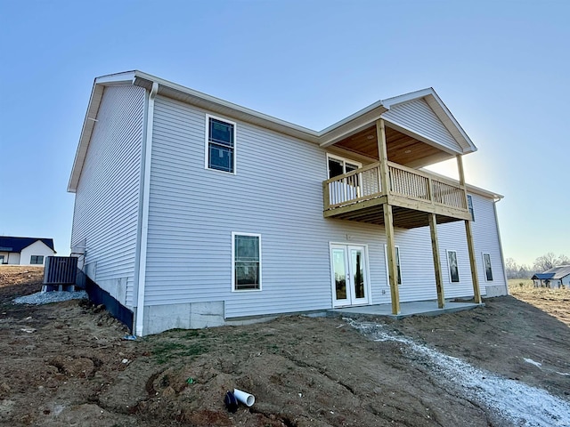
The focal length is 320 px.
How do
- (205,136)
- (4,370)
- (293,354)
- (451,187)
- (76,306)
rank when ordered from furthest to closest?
1. (451,187)
2. (76,306)
3. (205,136)
4. (293,354)
5. (4,370)

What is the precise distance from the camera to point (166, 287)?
21.9 feet

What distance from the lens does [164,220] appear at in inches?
272

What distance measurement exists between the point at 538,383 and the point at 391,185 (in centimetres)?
515

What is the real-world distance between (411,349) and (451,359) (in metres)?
0.69

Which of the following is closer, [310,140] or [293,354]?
[293,354]

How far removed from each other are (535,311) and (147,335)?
43.8 feet

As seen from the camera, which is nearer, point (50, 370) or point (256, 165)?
point (50, 370)

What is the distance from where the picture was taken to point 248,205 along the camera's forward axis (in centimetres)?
827

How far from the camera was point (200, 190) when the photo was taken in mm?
7570

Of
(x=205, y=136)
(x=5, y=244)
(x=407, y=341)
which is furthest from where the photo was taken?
(x=5, y=244)

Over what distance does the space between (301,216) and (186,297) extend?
3.94 metres

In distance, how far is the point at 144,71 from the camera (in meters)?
6.89

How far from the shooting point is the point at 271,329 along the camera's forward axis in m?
6.99

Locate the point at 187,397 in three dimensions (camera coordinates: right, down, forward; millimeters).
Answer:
(-1052, 1983, 3465)

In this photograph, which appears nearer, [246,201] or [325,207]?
[246,201]

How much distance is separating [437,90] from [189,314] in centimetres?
1045

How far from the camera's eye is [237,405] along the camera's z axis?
3.30 meters

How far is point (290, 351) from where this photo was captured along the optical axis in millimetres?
5406

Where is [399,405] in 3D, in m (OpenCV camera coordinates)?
(1.39, 2.33, 3.90)

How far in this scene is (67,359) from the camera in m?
4.26

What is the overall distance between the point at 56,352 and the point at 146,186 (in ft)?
10.9

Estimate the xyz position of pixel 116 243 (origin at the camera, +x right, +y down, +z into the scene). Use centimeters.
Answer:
(-432, 76, 823)
